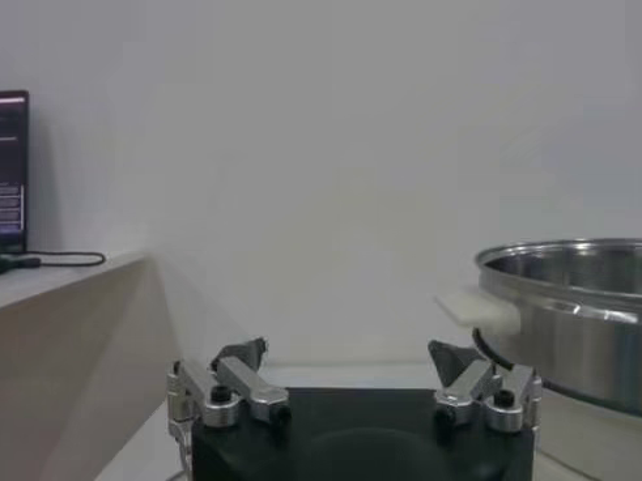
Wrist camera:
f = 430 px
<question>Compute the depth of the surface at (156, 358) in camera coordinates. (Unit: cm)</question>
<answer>76.0 cm</answer>
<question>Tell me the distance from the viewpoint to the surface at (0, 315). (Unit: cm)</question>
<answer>77.9 cm</answer>
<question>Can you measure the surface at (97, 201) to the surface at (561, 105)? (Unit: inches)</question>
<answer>30.1 in</answer>
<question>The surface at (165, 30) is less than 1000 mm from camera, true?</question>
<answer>yes</answer>
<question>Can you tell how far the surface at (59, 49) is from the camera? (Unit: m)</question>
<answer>0.717 m</answer>
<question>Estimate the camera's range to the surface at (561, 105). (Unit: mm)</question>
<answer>640 mm</answer>
